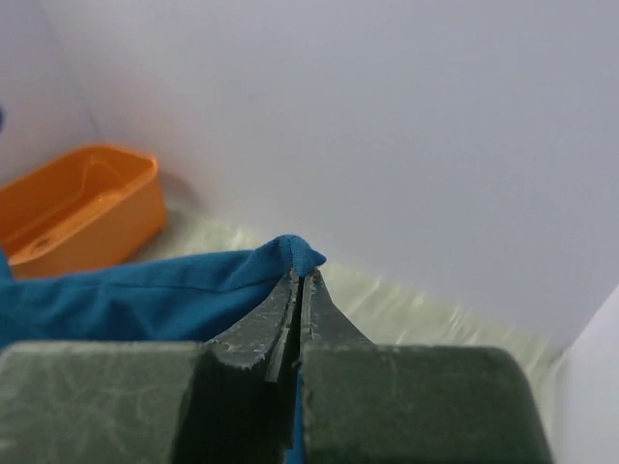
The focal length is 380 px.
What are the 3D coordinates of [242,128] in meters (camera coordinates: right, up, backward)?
(-0.148, 0.202, -0.753)

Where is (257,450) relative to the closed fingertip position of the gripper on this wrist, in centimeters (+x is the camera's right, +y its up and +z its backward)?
(-0.4, -1.8, 8.7)

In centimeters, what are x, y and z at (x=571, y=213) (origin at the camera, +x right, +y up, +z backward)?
(36.4, 2.4, -53.9)

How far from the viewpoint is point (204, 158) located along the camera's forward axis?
2.832 ft

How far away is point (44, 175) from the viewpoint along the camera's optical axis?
2.906 feet

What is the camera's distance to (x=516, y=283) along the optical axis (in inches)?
25.72

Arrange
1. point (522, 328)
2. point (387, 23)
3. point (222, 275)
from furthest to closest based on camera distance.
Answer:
1. point (522, 328)
2. point (387, 23)
3. point (222, 275)

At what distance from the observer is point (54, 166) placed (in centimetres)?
89.9

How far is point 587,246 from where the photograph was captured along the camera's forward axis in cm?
55.6

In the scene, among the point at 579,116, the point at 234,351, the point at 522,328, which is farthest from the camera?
the point at 522,328

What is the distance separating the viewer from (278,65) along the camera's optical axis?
0.63 meters

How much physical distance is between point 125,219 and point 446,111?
0.67 meters

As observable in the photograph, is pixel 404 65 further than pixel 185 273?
Yes

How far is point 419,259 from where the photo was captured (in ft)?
2.39

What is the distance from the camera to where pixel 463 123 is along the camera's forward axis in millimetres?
541

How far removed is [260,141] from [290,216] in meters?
0.17

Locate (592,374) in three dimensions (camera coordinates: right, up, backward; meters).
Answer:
(0.403, -0.211, -0.550)

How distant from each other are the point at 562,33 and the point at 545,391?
1.797ft

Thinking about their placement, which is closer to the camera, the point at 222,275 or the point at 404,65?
the point at 222,275

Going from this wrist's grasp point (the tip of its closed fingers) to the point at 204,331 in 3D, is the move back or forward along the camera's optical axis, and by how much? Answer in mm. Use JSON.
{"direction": "forward", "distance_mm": 52}

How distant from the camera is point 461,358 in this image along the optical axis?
0.03 m

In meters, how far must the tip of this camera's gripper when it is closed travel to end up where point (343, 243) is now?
0.66

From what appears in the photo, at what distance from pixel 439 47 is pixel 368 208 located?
0.30 meters

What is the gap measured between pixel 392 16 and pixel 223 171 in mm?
493

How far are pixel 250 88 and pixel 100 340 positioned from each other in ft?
1.91

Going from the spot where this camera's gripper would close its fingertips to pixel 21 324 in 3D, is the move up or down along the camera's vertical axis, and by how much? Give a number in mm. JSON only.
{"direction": "down", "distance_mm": 29}

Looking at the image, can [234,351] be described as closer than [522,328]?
Yes
